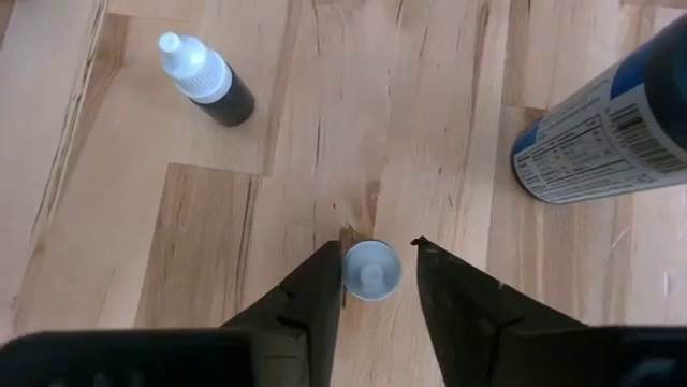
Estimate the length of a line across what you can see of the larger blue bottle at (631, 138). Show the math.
Actual size: about 3.2 cm
Opposite edges: (590, 81), (666, 186)
Size in the image = sqrt((666 - 590)^2 + (186 - 81)^2) = 130 px
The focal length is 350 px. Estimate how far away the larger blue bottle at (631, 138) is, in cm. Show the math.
Depth = focal length * actual size / size in the image = 350 * 3.2 / 130 = 8.6 cm
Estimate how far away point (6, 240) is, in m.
0.142
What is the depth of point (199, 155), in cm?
14.3
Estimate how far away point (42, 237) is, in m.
0.141
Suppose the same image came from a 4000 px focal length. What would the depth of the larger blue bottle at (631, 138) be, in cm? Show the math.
Depth = focal length * actual size / size in the image = 4000 * 3.2 / 130 = 98.5 cm
